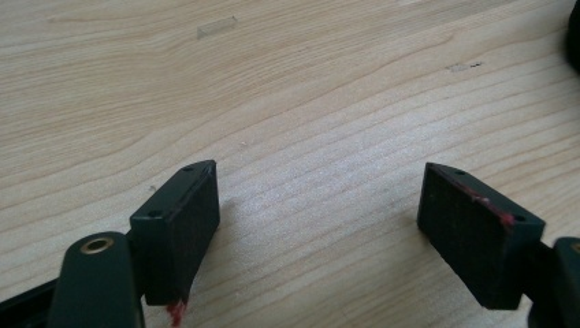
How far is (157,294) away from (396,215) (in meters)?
0.118

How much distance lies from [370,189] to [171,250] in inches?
4.38

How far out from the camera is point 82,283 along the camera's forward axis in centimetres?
6.1

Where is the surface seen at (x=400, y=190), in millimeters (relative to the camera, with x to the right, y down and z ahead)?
(60, 14, 162)

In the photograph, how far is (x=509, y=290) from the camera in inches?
3.40

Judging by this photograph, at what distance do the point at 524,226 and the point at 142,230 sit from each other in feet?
0.336

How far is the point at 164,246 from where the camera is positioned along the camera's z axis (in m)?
0.079

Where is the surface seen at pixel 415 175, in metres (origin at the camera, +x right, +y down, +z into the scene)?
(0.070, 0.006, 0.167)

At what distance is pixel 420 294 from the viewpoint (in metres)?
0.141

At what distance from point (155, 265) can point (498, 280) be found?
9.8 centimetres

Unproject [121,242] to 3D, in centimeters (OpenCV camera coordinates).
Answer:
(-4.3, 2.0, 7.5)

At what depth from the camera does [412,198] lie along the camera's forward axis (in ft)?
0.527

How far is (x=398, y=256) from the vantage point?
147 mm

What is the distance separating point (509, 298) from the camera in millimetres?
87

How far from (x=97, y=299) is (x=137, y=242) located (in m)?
0.021

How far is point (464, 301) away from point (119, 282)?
135 millimetres

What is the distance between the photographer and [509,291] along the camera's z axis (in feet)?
0.284

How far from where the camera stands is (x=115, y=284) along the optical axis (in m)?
0.061
